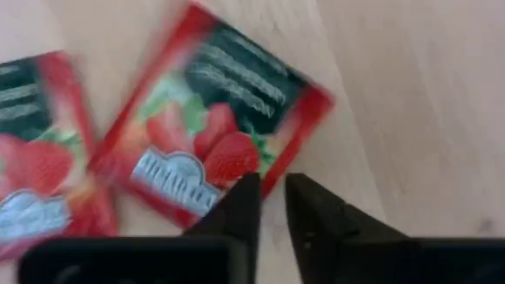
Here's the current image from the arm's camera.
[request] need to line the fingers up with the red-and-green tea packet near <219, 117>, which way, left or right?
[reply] left
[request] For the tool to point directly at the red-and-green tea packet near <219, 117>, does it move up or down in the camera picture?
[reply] up
